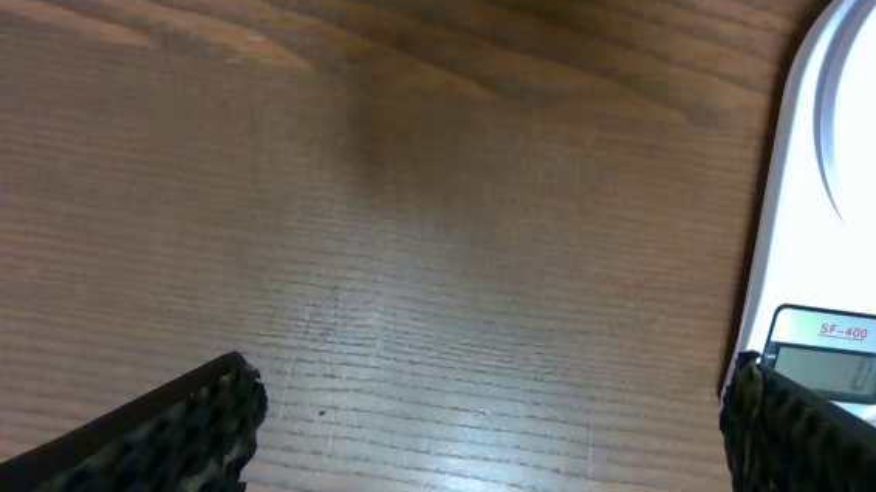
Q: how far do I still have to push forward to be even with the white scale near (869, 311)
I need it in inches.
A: 4.0 in
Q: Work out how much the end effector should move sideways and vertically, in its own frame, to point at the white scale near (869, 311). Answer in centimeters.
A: right: 15.9 cm, then down: 5.9 cm
